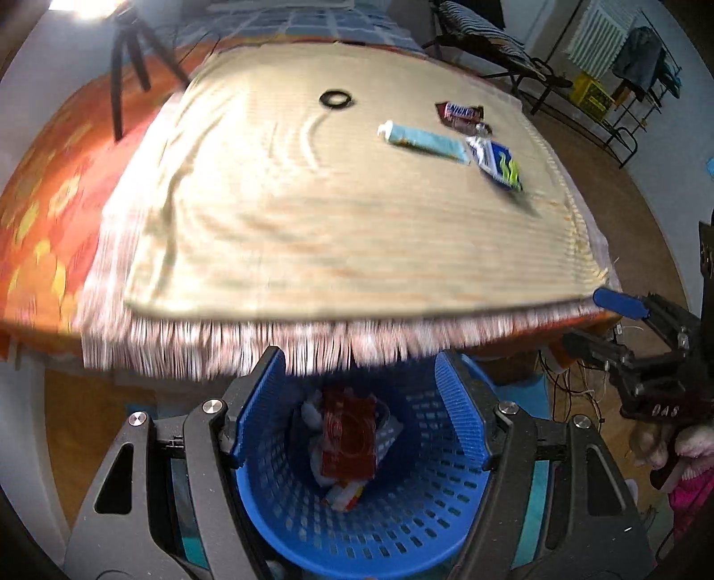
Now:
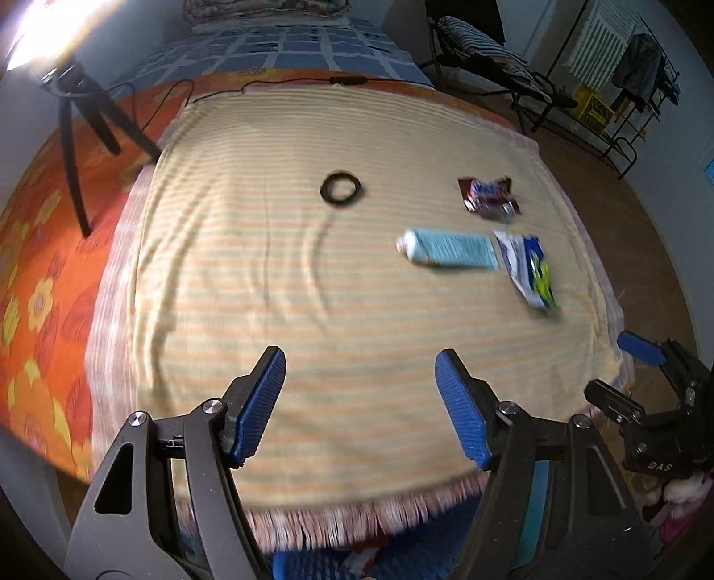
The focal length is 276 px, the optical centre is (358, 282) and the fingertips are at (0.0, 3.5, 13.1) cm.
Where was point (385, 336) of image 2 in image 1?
[366, 183]
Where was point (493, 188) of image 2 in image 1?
[466, 111]
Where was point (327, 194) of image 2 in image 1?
[324, 101]
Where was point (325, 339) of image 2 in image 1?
[314, 180]
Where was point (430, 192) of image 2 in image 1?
[411, 109]
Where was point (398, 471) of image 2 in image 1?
[374, 291]
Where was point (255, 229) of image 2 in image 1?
[266, 120]
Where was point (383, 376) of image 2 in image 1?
[363, 209]
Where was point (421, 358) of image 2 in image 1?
[396, 201]
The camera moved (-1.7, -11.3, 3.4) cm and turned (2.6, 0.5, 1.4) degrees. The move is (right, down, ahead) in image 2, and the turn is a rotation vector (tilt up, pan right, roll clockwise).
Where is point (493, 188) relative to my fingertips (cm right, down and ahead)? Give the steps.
Same point in image 1: (466, 111)
Lens distortion: too large to triangulate
Depth by eye ≈ 27.2 cm
Right of the camera ≈ 15.3 cm
Down from the camera ≈ -10.7 cm
From the fingertips = (right, down, depth) - fingertips = (15.3, -10.7, 27.2) - (0.0, 3.5, 13.1) = (15.3, -14.2, 14.1) cm
Would the fingertips close on that exact spot? no
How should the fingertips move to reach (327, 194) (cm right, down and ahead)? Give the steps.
Same point in image 1: (324, 101)
Lens distortion: too large to triangulate
Depth by eye ≈ 23.5 cm
Right of the camera ≈ -2.7 cm
Down from the camera ≈ -7.8 cm
From the fingertips = (right, down, depth) - fingertips = (-2.7, -7.8, 23.5) - (0.0, 3.5, 13.1) = (-2.7, -11.3, 10.4) cm
Would the fingertips close on that exact spot? no
